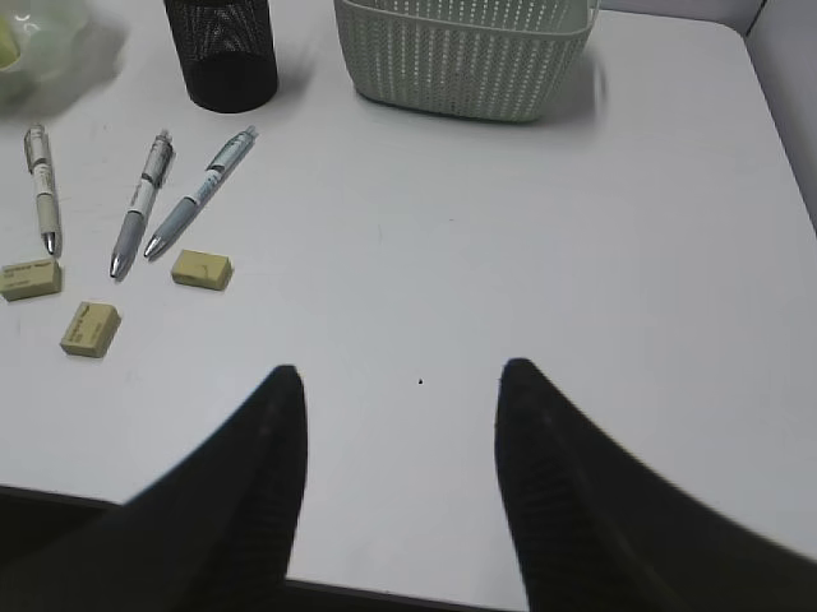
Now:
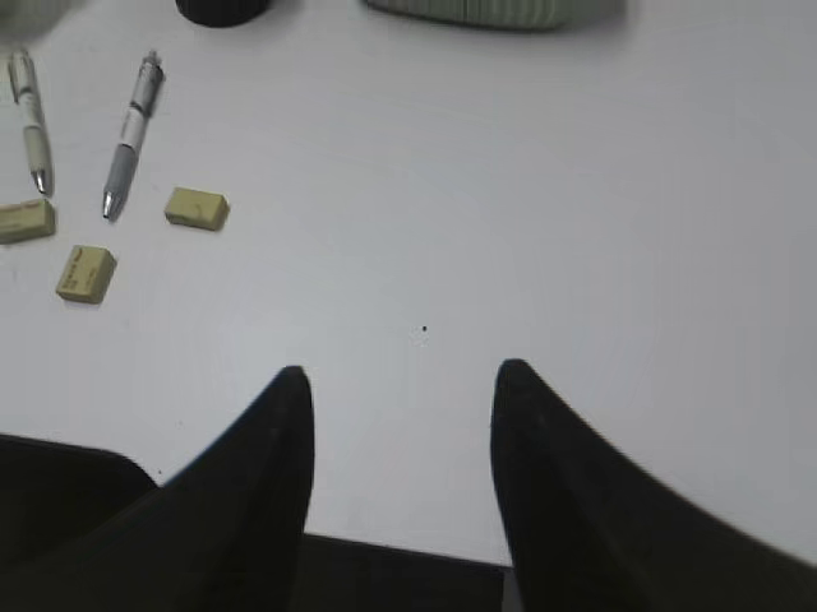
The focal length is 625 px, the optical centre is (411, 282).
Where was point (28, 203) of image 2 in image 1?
[38, 262]
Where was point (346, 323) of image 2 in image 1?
[345, 377]
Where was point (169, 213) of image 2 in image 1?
[175, 273]
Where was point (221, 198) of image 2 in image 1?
[226, 260]
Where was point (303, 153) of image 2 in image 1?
[304, 222]
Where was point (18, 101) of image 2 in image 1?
[32, 171]
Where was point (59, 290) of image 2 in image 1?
[63, 343]
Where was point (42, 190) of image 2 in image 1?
[51, 251]
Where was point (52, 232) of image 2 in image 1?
[59, 290]
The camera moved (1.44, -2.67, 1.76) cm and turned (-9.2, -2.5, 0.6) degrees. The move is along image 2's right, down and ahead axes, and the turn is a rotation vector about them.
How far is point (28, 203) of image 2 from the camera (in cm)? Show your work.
Same point in image 1: (38, 262)
Lens distortion: small
Without the rotation = (38, 262) rotated by (9.2, 2.5, -0.6) degrees = (67, 166)
Parallax in x = 67 - 28 = 39 px
Pixels from centre = 67 - 411 = -344 px
Depth = (focal length * move right - pixels from centre * move ahead) / parallax = (625 * 1.44 - (-344) * 1.76) / 39 = (900 - (-605.44)) / 39 = 1505.44 / 39 = 38.6 cm
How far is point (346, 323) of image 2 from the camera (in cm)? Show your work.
Same point in image 1: (345, 377)
Lens distortion: small
Without the rotation = (345, 377) rotated by (9.2, 2.5, -0.6) degrees = (374, 276)
Parallax in y = 276 - 323 = -47 px
Pixels from centre = 276 - 282 = -6 px
Depth = (focal length * move down - pixels from centre * move ahead) / parallax = (625 * (-2.67) - (-6) * 1.76) / (-47) = (-1668.75 - (-10.56)) / (-47) = -1658.19 / (-47) = 35.3 cm
